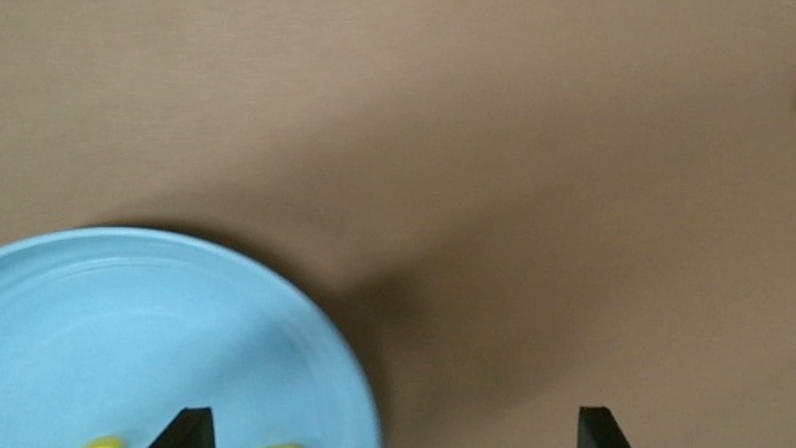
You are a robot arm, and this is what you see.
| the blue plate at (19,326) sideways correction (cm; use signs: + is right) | -15 |
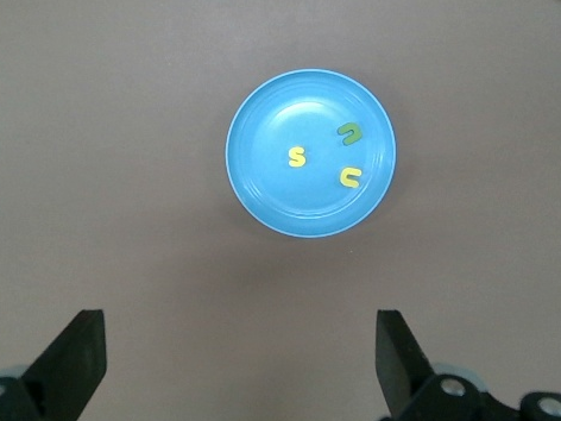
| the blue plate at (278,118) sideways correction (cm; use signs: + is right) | 2 |
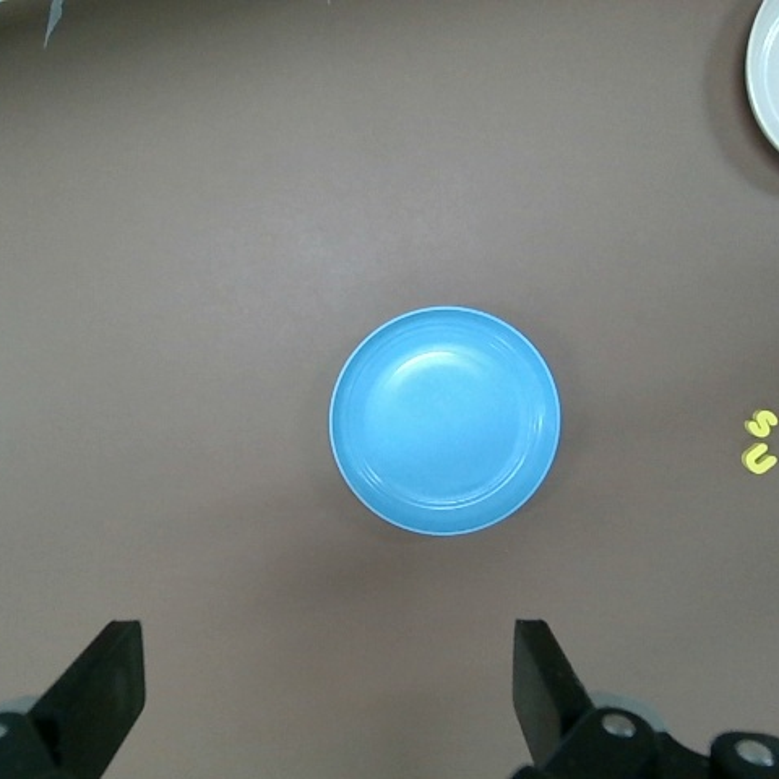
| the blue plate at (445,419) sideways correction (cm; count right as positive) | 8 |
